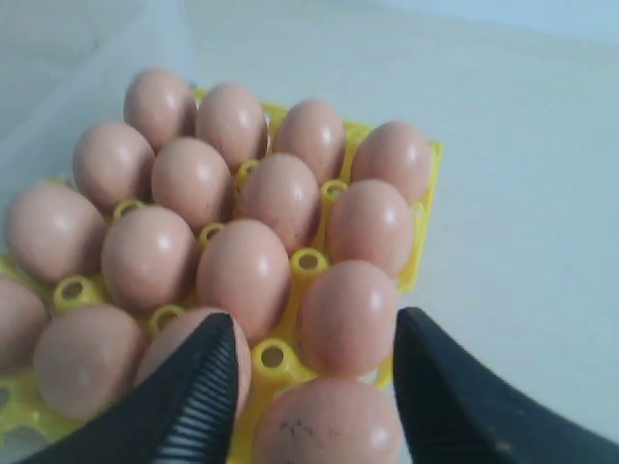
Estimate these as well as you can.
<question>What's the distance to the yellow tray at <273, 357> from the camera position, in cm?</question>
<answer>19.7 centimeters</answer>
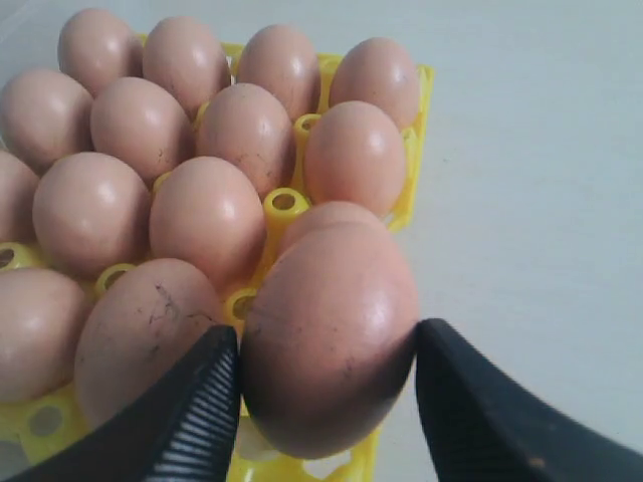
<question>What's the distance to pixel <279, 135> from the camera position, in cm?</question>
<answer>20.0 centimeters</answer>
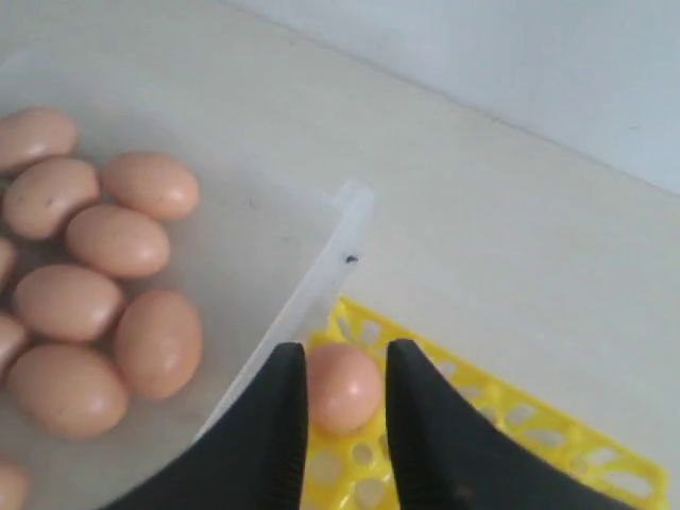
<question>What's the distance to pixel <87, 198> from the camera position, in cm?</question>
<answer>30.4 centimeters</answer>
